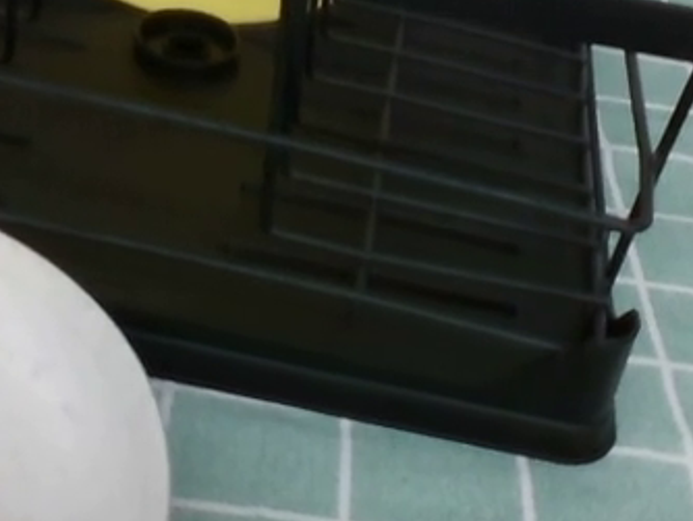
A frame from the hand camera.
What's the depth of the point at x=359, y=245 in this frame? 37.7cm
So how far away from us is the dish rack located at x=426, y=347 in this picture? 34.4cm
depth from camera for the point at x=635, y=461 33.8cm
